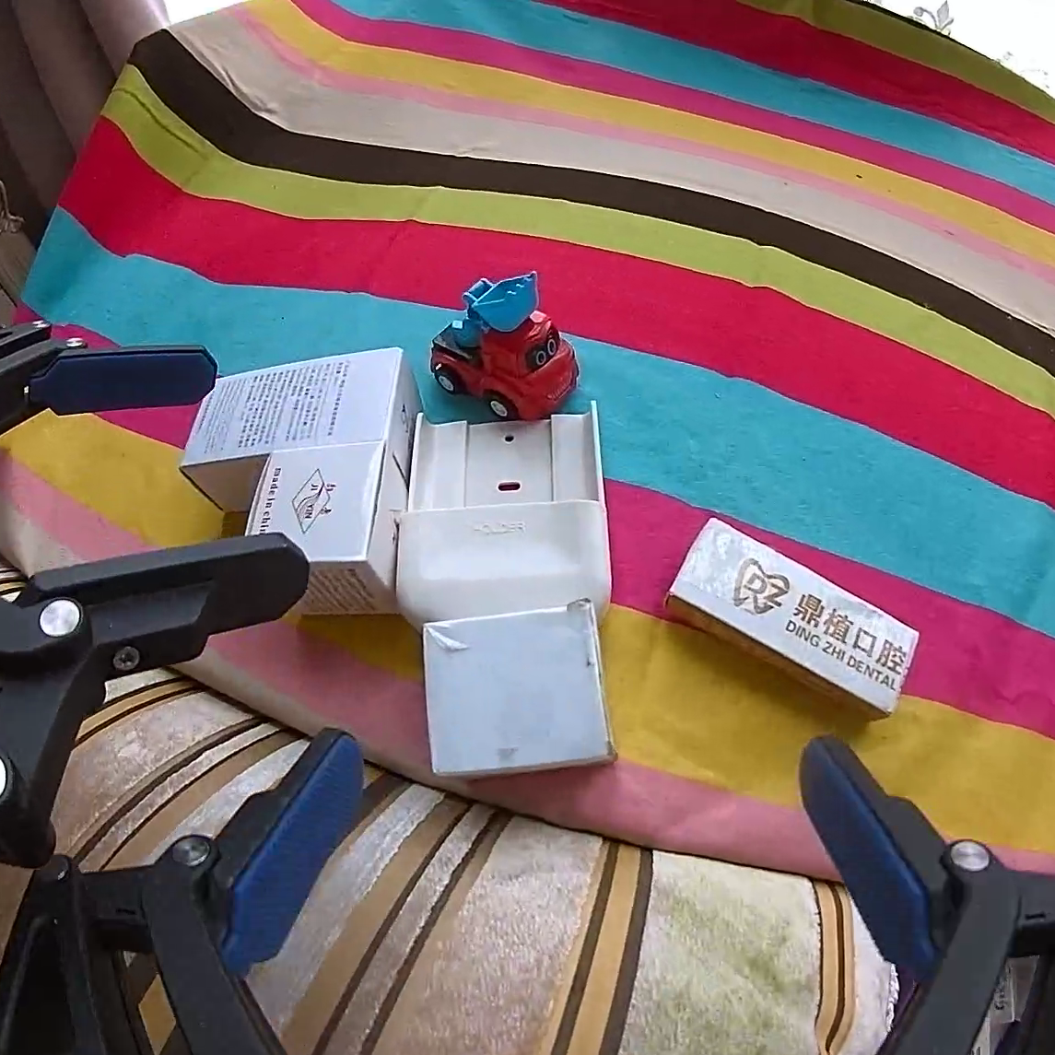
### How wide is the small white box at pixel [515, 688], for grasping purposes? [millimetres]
44 mm.

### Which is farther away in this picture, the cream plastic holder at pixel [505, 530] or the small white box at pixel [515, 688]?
The cream plastic holder.

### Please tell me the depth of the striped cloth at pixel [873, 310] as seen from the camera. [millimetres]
244 mm.

